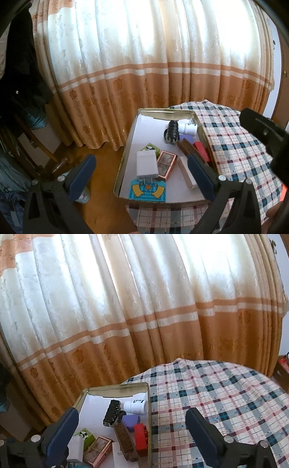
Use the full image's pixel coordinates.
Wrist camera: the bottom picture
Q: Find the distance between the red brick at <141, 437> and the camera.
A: 22.5 cm
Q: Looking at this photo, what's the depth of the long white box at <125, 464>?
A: 17.8 cm
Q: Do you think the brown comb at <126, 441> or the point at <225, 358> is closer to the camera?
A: the brown comb at <126, 441>
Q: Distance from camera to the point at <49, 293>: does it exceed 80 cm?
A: no
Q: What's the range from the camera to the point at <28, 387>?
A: 80.3 cm
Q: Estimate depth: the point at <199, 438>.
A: 8.0 cm
